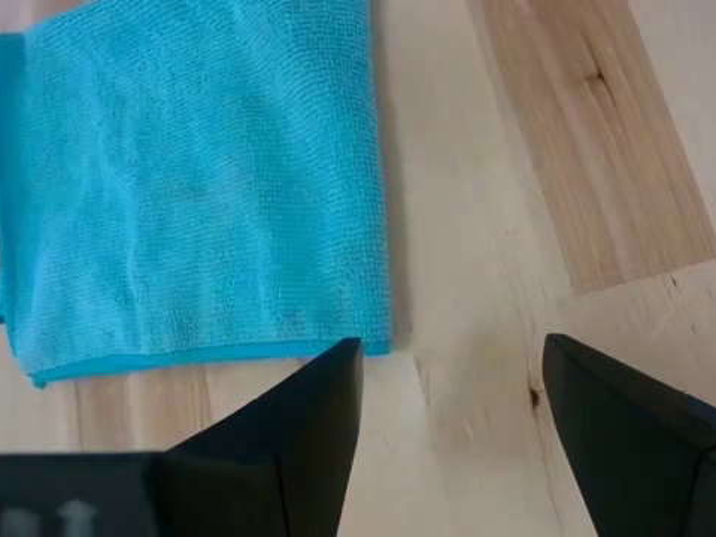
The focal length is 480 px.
The depth of the spot at pixel [20, 284] is 0.235 meters.
Between the spot at pixel [199, 336] and the spot at pixel [525, 23], the distance is 0.155 meters.
The depth at the spot at pixel [688, 79] is 0.123 meters.
The depth of the spot at pixel [211, 60] is 0.194 meters.
As for the spot at pixel [531, 39] and the spot at pixel [199, 336], the farther away is the spot at pixel [199, 336].
From the spot at pixel [190, 267] to the spot at pixel [211, 60] it is 0.081 meters.
